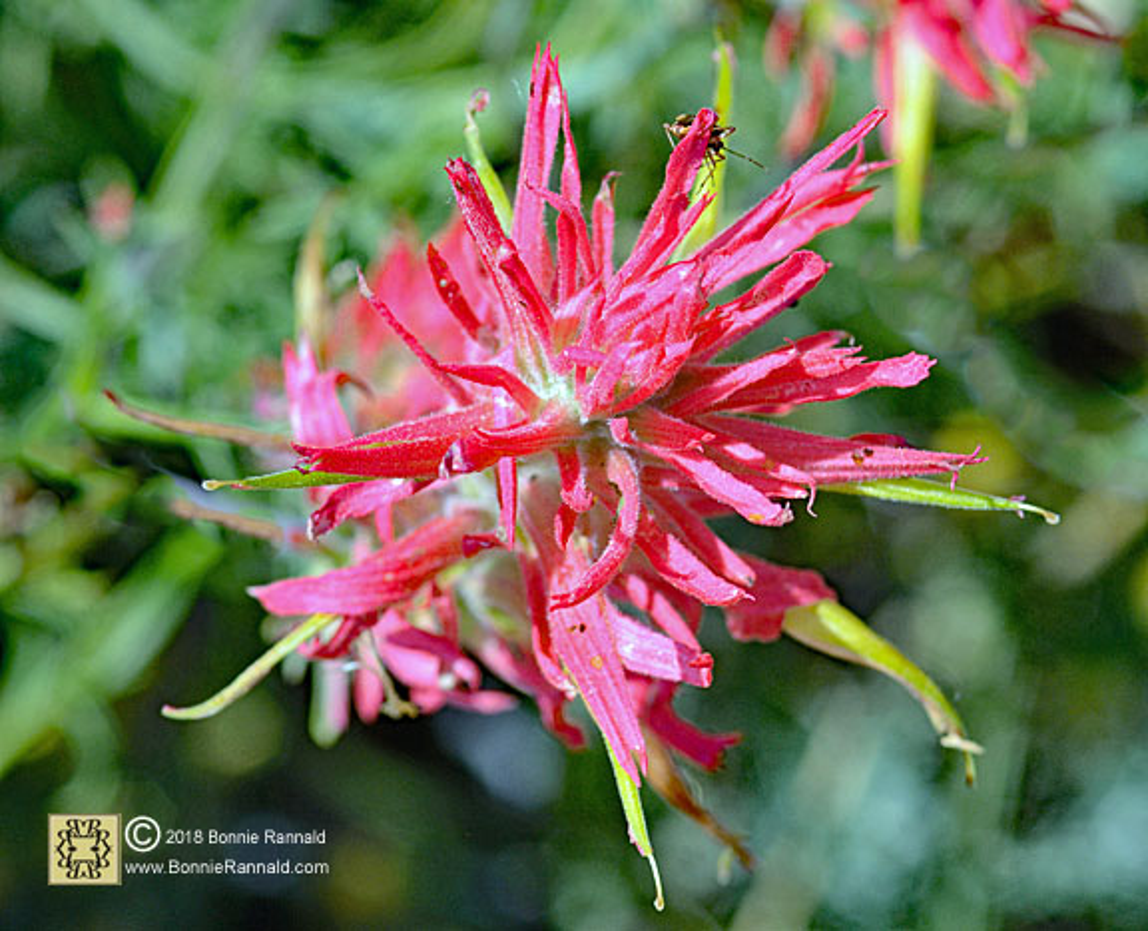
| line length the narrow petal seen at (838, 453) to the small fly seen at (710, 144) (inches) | 1.1 |
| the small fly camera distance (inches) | 5.3 |
